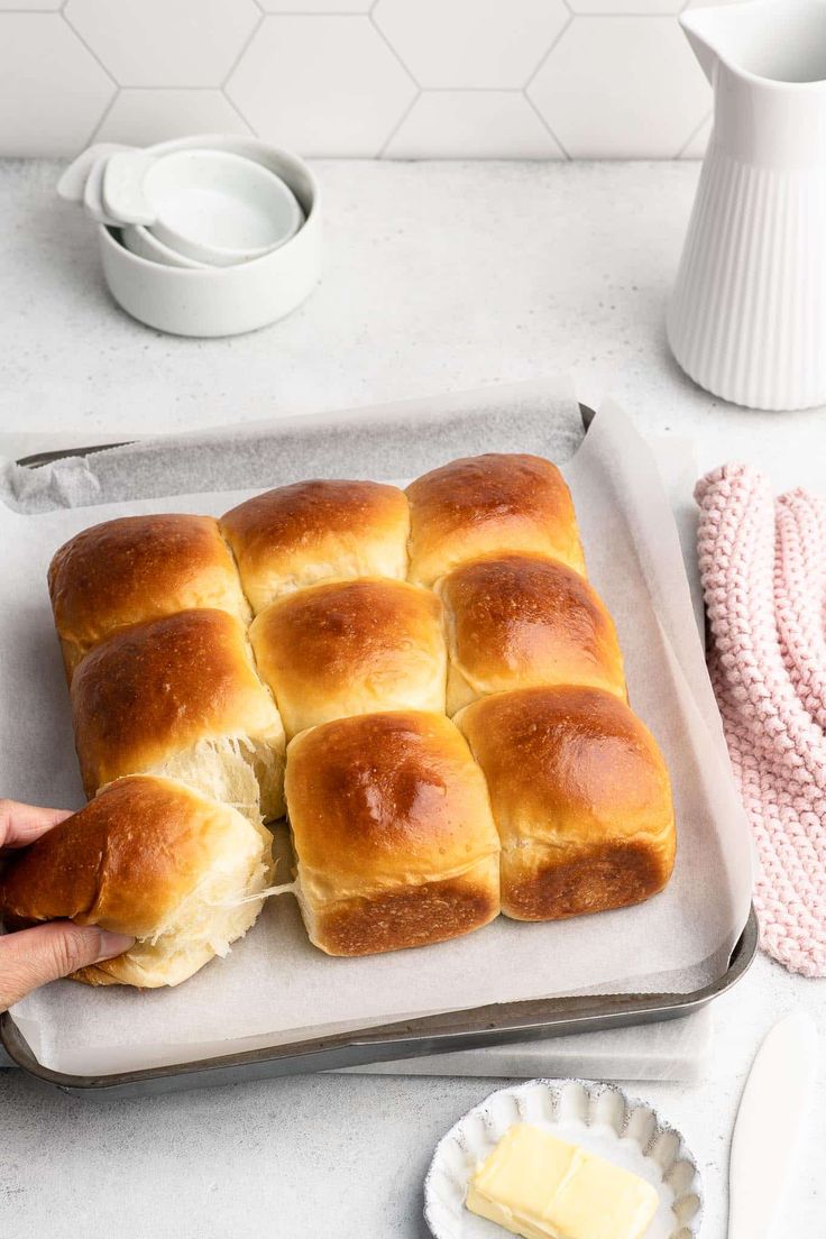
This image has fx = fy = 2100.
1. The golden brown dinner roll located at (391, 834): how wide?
~7.2 centimetres
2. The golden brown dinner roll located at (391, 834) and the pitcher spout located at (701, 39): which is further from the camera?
the pitcher spout
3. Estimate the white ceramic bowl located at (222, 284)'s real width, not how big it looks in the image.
~10.3 centimetres
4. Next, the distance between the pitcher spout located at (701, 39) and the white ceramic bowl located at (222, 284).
~24.7 centimetres
